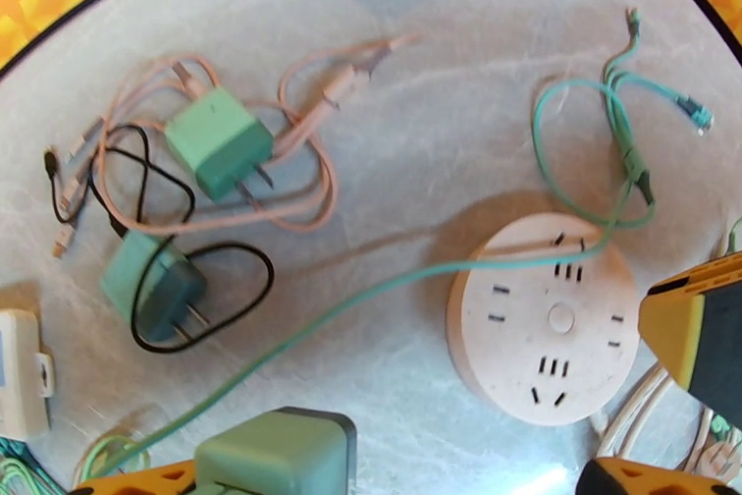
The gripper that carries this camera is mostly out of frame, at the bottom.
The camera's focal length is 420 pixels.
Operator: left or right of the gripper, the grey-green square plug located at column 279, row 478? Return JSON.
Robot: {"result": "left"}
